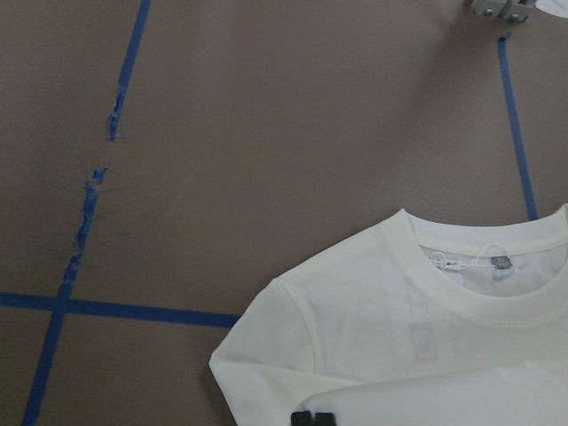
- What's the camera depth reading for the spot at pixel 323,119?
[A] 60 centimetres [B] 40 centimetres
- B
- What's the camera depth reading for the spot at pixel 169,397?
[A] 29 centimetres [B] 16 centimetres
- A
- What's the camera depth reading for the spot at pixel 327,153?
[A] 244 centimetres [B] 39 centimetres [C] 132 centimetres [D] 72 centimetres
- B
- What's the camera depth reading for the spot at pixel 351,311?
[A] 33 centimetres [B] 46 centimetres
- A
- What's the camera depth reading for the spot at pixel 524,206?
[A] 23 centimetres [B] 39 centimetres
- B
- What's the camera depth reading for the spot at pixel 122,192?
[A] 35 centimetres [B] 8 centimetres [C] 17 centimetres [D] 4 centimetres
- A
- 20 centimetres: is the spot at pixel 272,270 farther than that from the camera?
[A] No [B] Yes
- B
